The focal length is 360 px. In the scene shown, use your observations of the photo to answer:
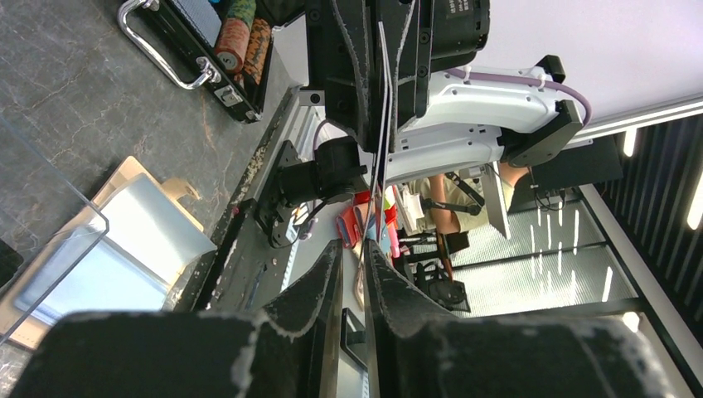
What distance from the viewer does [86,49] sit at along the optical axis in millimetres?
307

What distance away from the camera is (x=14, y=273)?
0.220m

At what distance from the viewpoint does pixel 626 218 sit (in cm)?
434.5

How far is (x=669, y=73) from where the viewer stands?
2.392 feet

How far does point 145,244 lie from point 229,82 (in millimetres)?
228

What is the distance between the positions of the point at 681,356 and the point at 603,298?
2.688ft

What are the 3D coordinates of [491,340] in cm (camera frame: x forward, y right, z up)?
(3.2, 1.2, -1.2)

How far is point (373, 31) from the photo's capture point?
0.165m

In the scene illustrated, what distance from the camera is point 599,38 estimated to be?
0.688 metres

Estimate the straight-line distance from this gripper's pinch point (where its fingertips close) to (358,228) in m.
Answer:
0.703

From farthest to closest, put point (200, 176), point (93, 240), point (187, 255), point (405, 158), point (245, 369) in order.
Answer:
point (405, 158) → point (200, 176) → point (187, 255) → point (93, 240) → point (245, 369)

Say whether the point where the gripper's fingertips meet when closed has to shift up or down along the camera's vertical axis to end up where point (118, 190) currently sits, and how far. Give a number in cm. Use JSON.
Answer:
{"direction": "up", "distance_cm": 2.7}

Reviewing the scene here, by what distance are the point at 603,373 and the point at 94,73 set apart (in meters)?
0.394

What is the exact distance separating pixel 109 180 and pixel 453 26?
0.296 metres

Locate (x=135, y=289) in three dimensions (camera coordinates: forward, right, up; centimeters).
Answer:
(29.4, -18.3, -7.3)

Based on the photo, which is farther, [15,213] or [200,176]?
[200,176]

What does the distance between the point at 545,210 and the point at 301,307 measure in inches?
225.63

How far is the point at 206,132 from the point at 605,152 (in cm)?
99.5

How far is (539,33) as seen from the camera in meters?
0.683

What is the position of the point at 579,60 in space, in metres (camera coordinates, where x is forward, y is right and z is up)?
(0.720, 0.450, 0.283)

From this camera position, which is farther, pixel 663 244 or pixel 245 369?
pixel 663 244

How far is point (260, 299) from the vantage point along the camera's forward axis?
0.465 metres

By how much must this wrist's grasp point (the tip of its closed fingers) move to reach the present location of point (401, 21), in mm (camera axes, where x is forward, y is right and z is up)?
(16, 22, 101)

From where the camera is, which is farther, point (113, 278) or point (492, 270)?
point (492, 270)

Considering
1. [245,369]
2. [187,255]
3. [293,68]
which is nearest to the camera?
[245,369]

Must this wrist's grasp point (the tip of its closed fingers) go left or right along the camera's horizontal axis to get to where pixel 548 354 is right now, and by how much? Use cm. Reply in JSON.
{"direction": "right", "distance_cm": 1.9}

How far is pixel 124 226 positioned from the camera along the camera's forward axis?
287 millimetres
